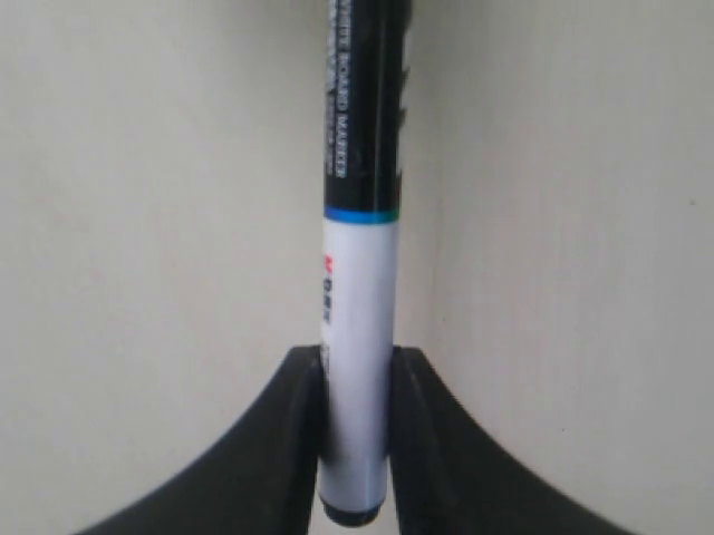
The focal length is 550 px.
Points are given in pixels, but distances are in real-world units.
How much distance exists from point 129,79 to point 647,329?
0.158m

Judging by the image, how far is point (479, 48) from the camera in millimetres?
128

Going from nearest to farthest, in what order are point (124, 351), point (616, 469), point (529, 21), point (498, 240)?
point (529, 21)
point (498, 240)
point (616, 469)
point (124, 351)

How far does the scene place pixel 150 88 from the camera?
15.6 cm

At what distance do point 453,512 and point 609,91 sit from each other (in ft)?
0.331

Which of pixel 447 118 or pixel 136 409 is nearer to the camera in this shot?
pixel 447 118

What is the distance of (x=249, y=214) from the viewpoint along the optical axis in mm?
167

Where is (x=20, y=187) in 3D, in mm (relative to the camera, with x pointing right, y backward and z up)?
(-112, -186, 18)

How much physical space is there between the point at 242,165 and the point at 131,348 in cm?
9.6

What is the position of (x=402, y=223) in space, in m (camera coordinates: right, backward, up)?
(0.013, -0.154, 0.005)

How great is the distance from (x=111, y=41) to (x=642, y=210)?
0.146 metres

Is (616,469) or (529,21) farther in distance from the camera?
(616,469)

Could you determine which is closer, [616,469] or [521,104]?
[521,104]

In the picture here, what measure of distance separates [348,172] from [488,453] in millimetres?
48

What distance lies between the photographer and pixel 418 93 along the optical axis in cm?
13.6

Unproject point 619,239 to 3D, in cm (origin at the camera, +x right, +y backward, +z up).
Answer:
(6.7, -14.0, 0.1)

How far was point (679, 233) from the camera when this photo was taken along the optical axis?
5.34 inches

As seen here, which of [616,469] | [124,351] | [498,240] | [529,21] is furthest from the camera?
[124,351]

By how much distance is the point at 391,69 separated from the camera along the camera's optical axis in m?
0.087

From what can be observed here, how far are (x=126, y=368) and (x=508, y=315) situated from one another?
0.148 metres

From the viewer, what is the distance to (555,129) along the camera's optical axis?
0.132 m

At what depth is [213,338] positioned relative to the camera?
196mm

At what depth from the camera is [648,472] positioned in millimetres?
172
